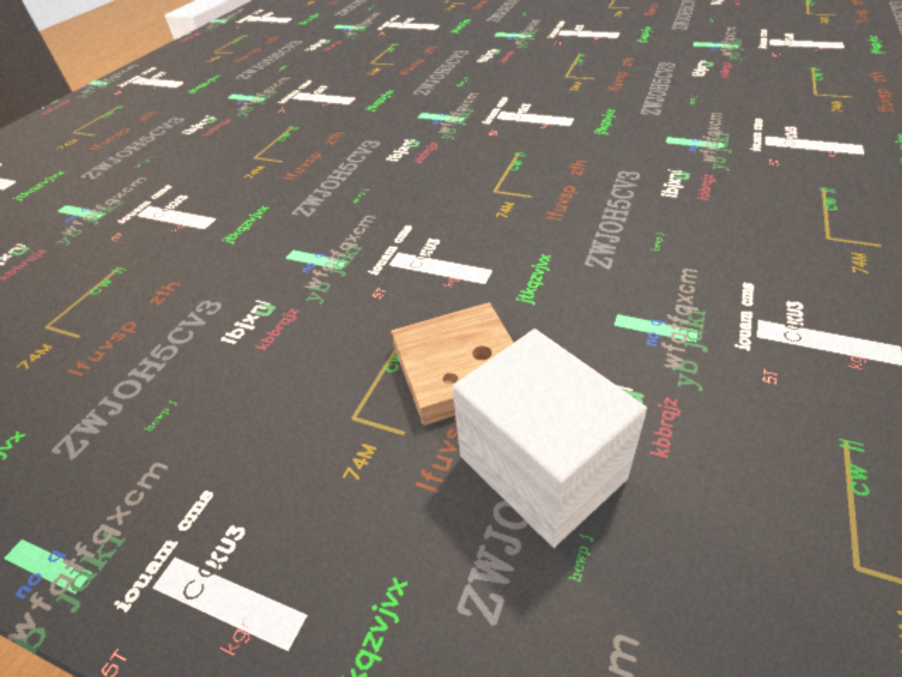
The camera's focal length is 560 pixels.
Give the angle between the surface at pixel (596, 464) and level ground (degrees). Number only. 90
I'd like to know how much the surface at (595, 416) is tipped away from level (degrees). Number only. 0
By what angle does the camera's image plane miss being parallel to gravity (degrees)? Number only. 45
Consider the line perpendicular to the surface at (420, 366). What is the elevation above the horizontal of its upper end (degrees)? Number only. 90
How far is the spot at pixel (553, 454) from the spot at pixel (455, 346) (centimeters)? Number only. 12
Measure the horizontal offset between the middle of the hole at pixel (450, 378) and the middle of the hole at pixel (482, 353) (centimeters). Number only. 3
